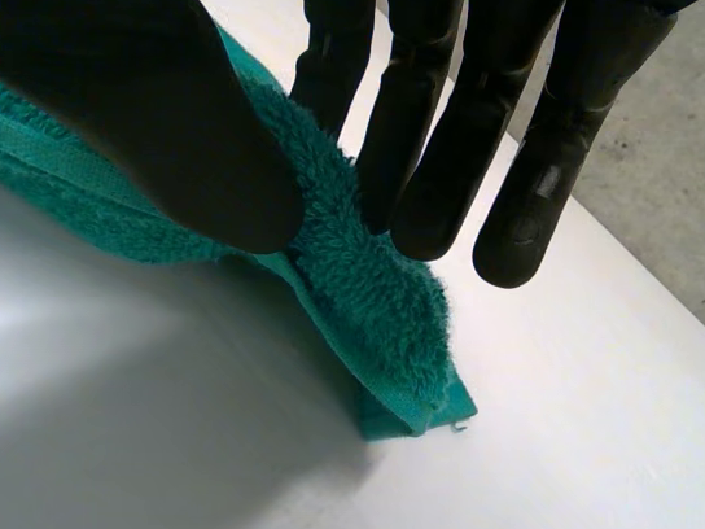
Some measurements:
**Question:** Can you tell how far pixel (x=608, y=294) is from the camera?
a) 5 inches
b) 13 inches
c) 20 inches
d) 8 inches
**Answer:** c

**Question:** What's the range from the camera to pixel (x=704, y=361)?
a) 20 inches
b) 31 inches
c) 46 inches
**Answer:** a

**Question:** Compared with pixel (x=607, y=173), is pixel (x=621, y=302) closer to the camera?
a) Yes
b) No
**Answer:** a

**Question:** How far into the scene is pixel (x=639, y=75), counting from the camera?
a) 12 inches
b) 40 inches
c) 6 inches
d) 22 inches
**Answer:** d

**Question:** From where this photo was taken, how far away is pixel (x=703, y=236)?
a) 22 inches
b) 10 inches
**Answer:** a

